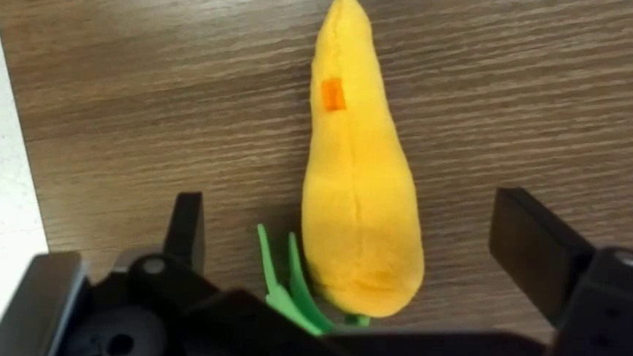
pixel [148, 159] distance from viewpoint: 225 mm.
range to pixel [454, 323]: 235 mm.
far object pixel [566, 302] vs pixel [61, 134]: Pixel [61, 134].
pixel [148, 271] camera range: 111 mm.
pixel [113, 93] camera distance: 220 mm.
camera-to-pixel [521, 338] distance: 104 mm.
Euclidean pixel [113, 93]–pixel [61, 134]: 31 mm.
